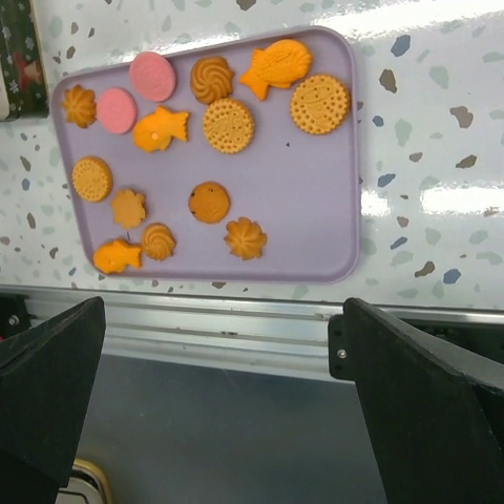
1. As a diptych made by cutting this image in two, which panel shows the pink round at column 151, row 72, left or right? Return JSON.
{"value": "left"}
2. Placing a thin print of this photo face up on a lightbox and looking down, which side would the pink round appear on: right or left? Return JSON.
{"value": "left"}
